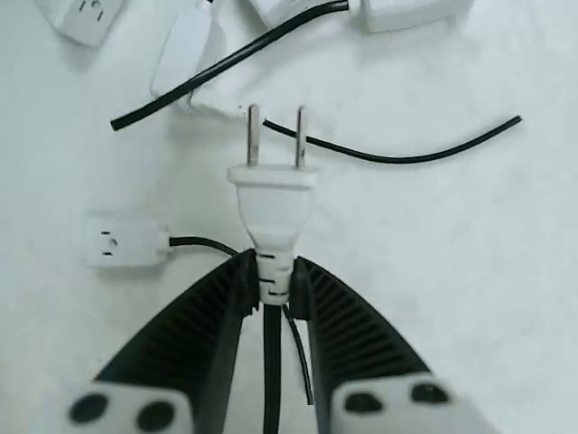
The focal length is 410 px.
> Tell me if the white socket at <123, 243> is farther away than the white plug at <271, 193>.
yes
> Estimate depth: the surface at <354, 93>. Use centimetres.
Estimated at 21.2 centimetres.
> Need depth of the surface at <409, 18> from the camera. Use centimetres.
Roughly 19.5 centimetres from the viewpoint.
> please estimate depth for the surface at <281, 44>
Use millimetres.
226 millimetres from the camera.
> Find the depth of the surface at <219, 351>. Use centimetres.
About 9.3 centimetres from the camera.
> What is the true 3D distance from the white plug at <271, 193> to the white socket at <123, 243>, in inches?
Just about 6.7 inches.
